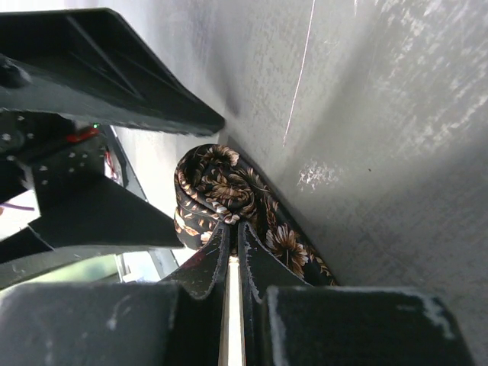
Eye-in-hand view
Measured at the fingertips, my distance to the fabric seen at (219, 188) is 22 mm.
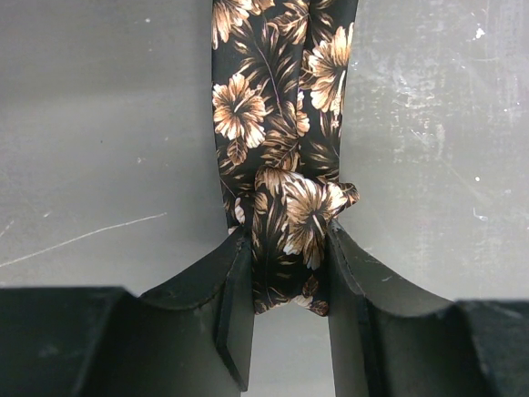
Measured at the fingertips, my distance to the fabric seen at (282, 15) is 81 mm.
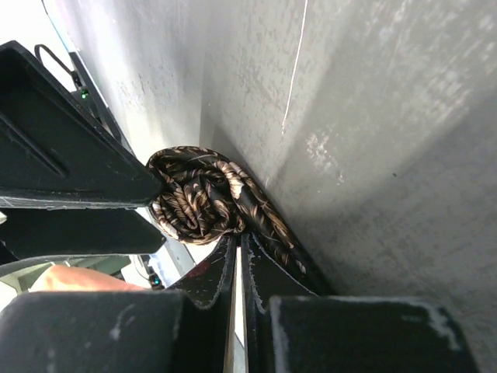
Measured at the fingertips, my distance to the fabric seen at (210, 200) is 27 mm.
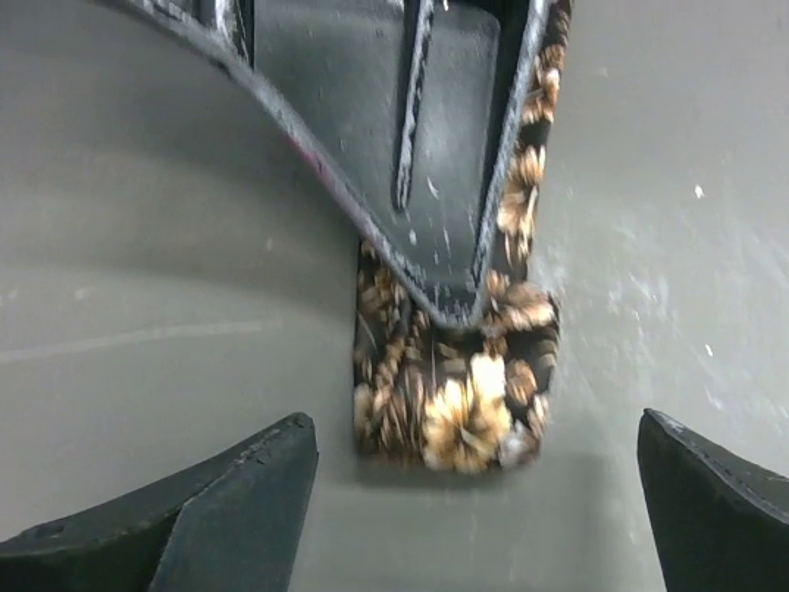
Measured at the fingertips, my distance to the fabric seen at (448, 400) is 10 mm.
